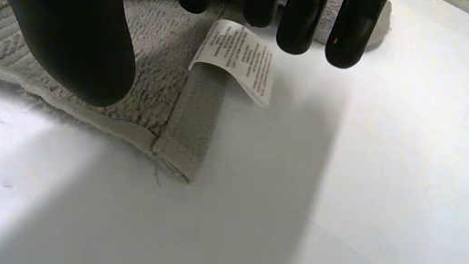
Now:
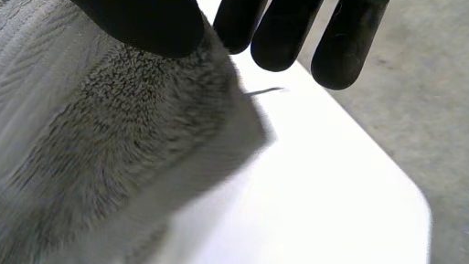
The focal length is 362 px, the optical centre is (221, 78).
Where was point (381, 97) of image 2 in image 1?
out of view
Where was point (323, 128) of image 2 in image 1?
[416, 6]
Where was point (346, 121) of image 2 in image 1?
[434, 0]
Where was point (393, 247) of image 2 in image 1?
out of view
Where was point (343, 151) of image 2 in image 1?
[448, 25]
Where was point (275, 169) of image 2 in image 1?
[391, 47]
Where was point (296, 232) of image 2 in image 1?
[448, 105]
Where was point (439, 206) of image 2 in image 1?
out of view
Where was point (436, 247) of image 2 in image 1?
out of view
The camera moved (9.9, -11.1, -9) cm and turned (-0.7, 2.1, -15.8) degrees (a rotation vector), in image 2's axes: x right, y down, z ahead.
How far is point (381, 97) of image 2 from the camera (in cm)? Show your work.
Same point in image 1: out of view, so can't triangulate
Depth ≈ 62.0 cm
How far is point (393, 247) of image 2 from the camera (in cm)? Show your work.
Same point in image 1: out of view, so can't triangulate
Depth ≈ 51.1 cm
